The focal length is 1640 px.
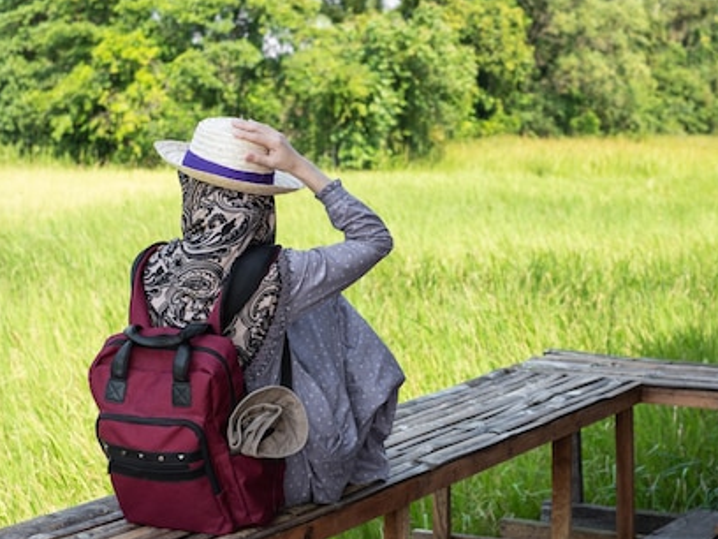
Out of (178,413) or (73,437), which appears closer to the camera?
(178,413)

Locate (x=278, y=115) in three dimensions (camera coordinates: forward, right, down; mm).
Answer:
(23565, -1147, -2208)

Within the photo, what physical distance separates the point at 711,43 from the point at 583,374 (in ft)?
104

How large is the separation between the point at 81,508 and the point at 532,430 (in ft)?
3.92

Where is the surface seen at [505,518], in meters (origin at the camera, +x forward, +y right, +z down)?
(4.70, 0.42, 0.71)

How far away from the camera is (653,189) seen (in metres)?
16.1

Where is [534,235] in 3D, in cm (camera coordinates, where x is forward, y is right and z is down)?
(1131, 121, -24)

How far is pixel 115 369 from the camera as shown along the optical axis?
292 cm

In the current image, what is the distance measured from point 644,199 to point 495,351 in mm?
8277

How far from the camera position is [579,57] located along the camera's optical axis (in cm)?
3113

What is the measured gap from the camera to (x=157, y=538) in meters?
2.99

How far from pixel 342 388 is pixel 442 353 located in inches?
149

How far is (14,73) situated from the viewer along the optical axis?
25031mm

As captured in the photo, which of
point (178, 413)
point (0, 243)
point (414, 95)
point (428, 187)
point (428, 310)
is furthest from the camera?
point (414, 95)

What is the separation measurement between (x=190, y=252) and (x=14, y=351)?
13.3 ft

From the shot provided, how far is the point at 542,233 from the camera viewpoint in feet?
37.4

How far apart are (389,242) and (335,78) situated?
1970 centimetres

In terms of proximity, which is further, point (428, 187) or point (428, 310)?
point (428, 187)

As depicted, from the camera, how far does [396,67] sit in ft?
76.5

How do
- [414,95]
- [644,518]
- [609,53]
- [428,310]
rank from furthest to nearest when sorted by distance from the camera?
[609,53] → [414,95] → [428,310] → [644,518]

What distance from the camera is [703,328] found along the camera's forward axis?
731 cm

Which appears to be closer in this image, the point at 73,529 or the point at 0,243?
the point at 73,529

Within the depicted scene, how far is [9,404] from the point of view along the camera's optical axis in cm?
626
